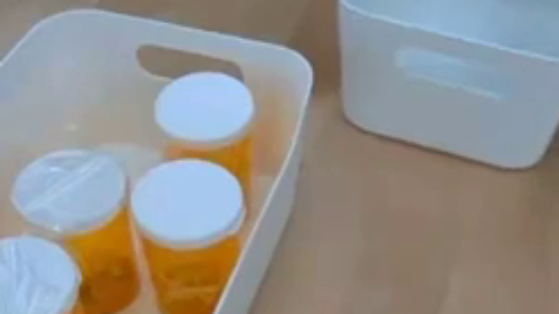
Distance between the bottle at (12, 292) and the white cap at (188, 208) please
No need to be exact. About 7 cm
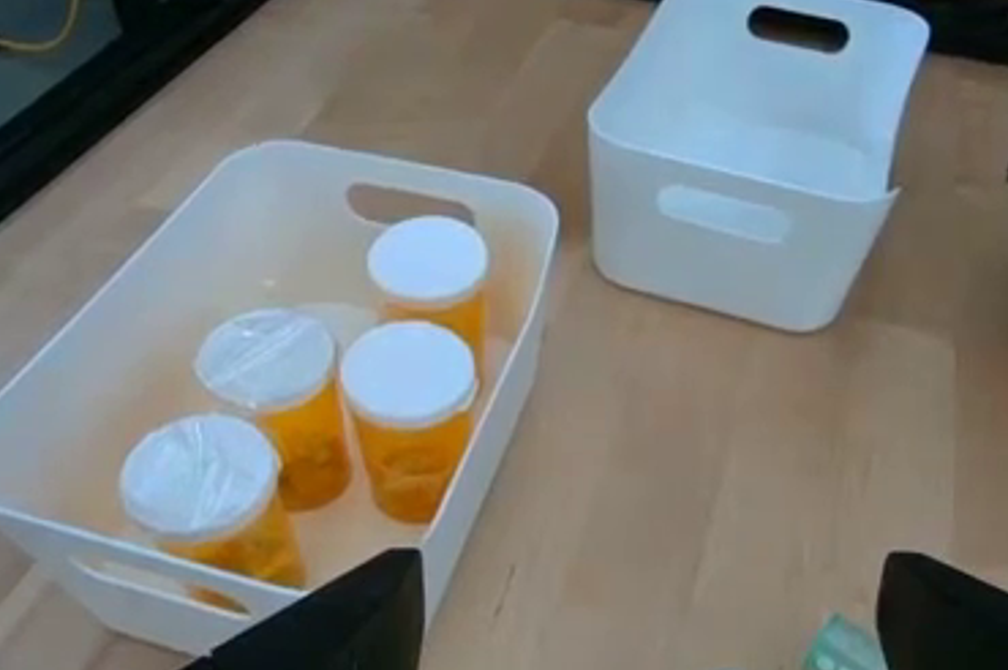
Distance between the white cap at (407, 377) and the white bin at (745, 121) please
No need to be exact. About 34 cm
